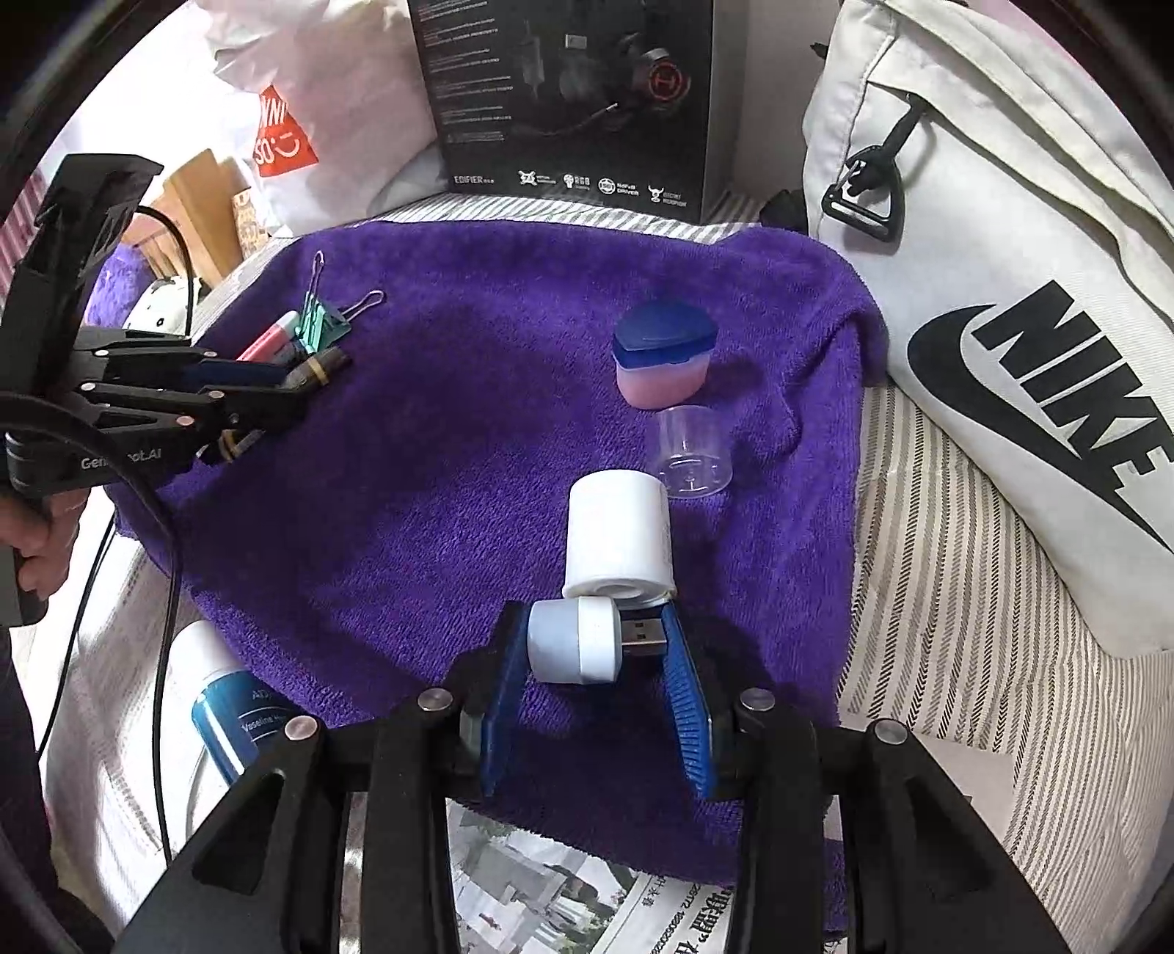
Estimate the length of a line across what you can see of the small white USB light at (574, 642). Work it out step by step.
True size: about 2.2 cm
Edge pixels: (574, 597), (574, 684)
Size in pixels = 684 - 597 = 87 px
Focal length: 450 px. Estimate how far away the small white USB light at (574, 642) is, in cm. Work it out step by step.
Depth = focal length * true size / size in pixels = 450 * 2.2 / 87 = 11.4 cm
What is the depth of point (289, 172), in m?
0.222
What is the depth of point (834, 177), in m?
0.133
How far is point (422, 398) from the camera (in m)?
0.176
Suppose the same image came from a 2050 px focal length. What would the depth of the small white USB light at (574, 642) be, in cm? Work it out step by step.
Depth = focal length * true size / size in pixels = 2050 * 2.2 / 87 = 51.8 cm
